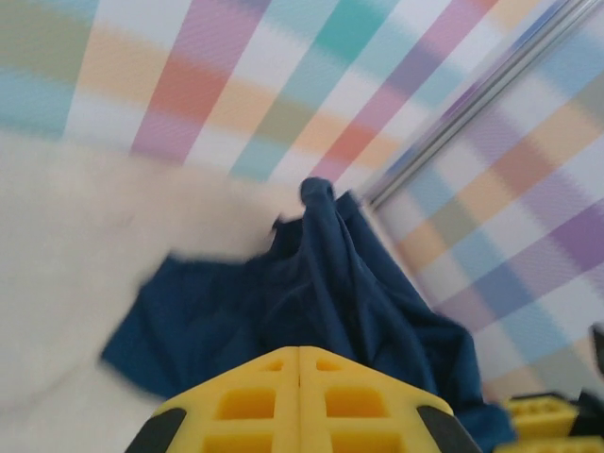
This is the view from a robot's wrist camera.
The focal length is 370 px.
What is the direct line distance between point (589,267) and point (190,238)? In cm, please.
66.4 cm
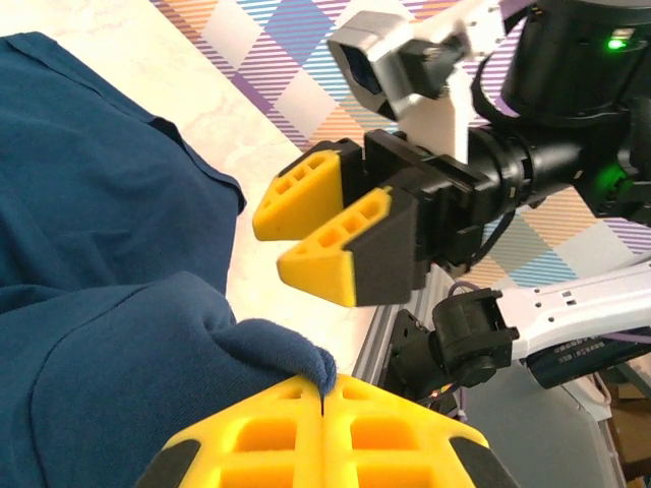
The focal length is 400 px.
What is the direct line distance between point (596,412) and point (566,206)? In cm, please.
46.2 cm
